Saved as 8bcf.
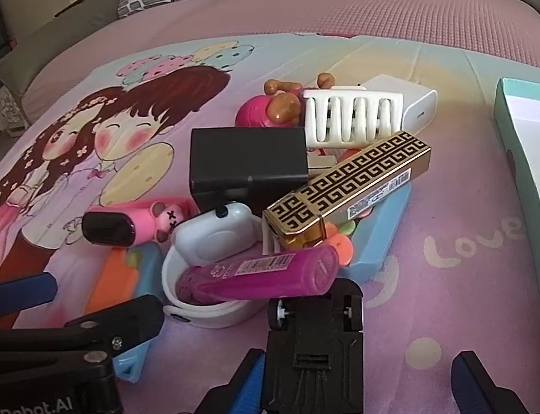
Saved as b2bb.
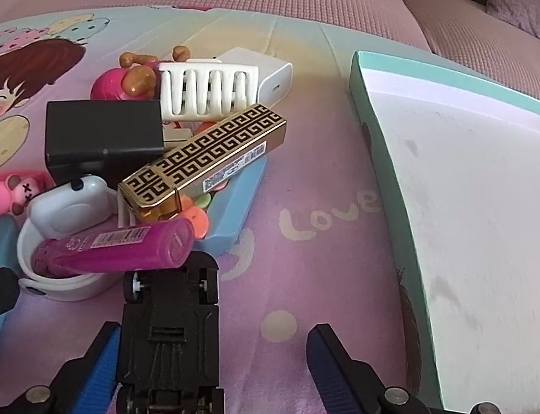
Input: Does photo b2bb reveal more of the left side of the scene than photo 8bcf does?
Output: no
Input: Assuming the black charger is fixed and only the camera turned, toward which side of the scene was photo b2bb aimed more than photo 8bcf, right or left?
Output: right
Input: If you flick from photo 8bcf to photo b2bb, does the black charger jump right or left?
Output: left
